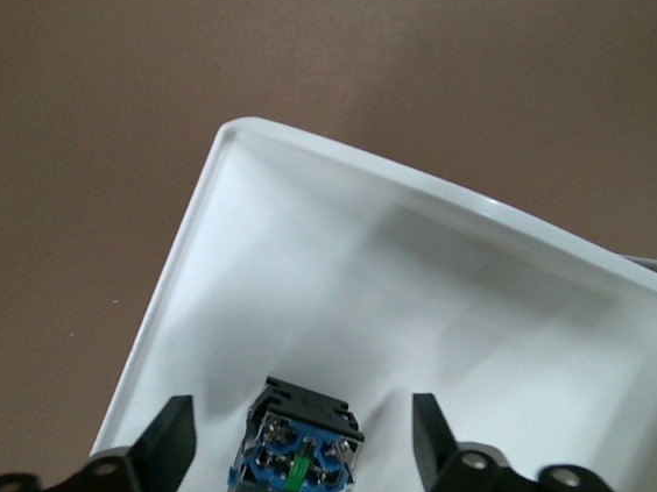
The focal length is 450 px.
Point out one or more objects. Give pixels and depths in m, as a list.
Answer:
- button (295, 458): 0.141 m

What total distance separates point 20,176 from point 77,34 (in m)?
0.09

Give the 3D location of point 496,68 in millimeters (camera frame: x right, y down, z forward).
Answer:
(116, -122, 306)

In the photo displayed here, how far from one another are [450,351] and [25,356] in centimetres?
26.8

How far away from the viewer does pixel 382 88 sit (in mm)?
298

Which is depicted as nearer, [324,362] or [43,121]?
[324,362]

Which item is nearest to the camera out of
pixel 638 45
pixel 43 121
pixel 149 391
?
pixel 149 391

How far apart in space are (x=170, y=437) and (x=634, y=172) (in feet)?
1.17

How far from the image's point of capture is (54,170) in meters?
0.28

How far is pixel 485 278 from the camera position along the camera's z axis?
16.6 centimetres

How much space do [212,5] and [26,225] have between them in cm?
17.9

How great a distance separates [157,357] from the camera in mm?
157

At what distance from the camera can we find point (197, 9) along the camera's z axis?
277mm

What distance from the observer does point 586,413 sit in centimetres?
18.5

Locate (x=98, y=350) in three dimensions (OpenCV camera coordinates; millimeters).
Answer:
(-150, 68, 293)

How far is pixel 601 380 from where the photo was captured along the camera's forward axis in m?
0.18

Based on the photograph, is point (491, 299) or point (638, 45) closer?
point (491, 299)

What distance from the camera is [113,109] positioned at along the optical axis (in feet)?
0.91
